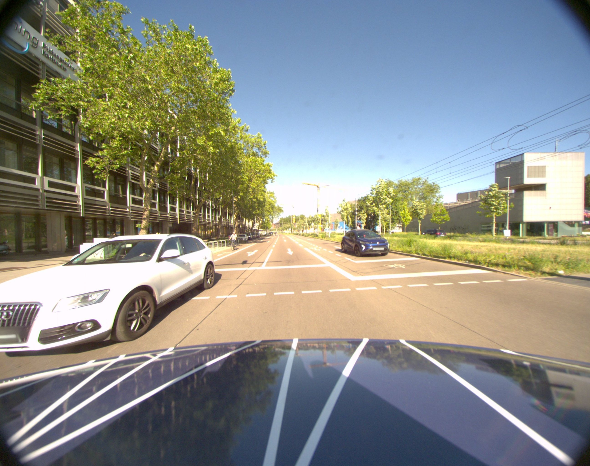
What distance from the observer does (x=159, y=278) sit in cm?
382

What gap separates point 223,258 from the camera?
47.6 ft

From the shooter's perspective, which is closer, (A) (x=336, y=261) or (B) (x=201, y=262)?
(B) (x=201, y=262)

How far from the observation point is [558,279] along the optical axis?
603 centimetres

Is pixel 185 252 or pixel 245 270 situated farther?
pixel 245 270

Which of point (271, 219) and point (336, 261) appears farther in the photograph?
point (271, 219)

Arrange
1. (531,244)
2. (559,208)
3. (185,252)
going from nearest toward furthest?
(185,252), (531,244), (559,208)

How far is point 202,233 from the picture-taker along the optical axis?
43.0 meters

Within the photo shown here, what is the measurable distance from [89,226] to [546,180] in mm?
63289

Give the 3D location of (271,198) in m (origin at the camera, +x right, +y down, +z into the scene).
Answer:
(-7.75, -11.44, 65.36)

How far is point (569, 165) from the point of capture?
3280cm

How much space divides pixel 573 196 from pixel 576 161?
5479 mm

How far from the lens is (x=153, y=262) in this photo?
4526 millimetres

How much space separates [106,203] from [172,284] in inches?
844

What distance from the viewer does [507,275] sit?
647cm

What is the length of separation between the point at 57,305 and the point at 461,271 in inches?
412

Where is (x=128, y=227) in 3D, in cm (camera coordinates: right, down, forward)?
(-1832, -86, 2262)

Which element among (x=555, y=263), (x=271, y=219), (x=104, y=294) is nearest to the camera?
(x=104, y=294)

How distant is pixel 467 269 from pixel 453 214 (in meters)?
50.0

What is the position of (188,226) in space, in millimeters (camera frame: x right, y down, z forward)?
(-19542, -1599, 37503)

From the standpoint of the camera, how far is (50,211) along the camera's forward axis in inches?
566

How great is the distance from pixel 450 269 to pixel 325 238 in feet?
83.8

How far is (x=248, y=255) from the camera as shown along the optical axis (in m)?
15.9
